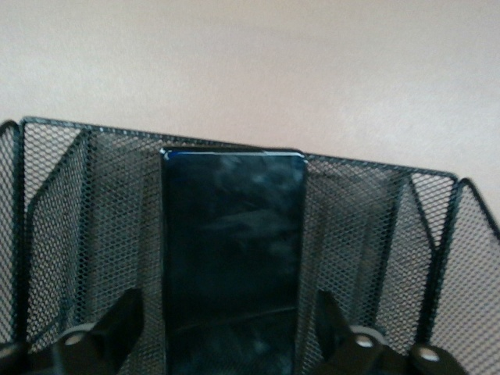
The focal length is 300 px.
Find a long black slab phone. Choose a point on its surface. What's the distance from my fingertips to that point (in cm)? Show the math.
Where the fingertips would meet: pixel (231, 298), depth ≈ 16.4 cm
Long black slab phone: pixel (232, 258), depth ≈ 13.2 cm
Ahead = object depth - fingertip depth = 13.2 - 16.4 = -3.2 cm
Right of the fingertips ≈ 0.2 cm
Down from the fingertips ≈ -2.9 cm
Straight-line distance = √(ahead² + right² + down²) = √((-3.2)² + 0.2² + (-2.9)²) = 4.3 cm
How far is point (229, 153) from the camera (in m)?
0.13
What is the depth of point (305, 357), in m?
0.25
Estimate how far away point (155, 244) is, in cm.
23.2
